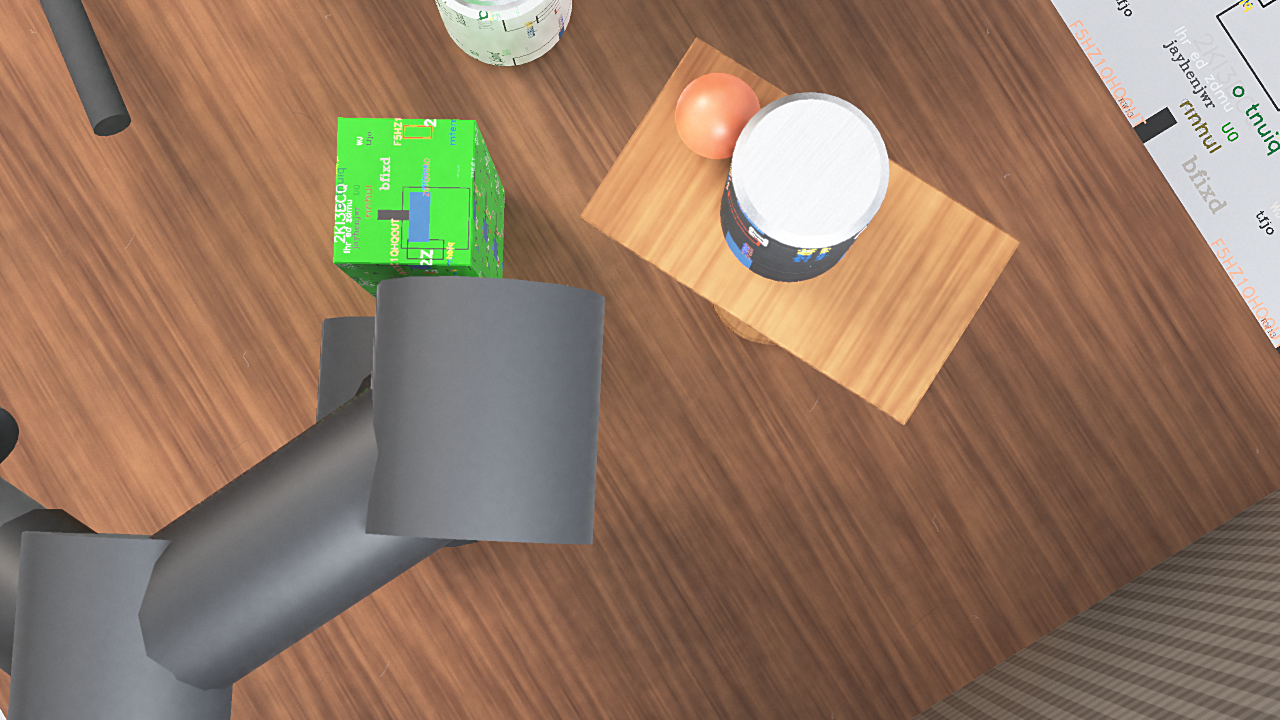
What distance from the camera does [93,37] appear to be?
3.465 feet

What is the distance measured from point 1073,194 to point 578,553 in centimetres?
36.3

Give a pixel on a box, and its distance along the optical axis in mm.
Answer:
(416, 201), 907 mm

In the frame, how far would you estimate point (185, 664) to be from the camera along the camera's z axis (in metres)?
0.758

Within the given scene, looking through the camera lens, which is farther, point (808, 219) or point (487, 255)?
point (487, 255)

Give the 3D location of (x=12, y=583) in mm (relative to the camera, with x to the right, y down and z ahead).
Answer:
(-265, 94, 786)

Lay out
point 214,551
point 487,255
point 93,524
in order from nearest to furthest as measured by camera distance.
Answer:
point 214,551 → point 487,255 → point 93,524

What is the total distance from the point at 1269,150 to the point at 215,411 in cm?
115.3

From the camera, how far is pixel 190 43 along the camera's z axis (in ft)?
3.663

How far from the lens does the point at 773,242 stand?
0.786 meters

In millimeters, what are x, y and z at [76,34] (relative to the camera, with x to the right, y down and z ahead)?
(-318, -184, 1051)

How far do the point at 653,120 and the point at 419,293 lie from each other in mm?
224

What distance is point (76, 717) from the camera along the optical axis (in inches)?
29.49

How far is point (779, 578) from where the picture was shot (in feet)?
3.573

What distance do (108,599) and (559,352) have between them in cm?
21.2

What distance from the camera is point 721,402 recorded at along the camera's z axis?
3.602 feet

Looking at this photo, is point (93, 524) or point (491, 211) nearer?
point (491, 211)

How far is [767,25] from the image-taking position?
3.666ft
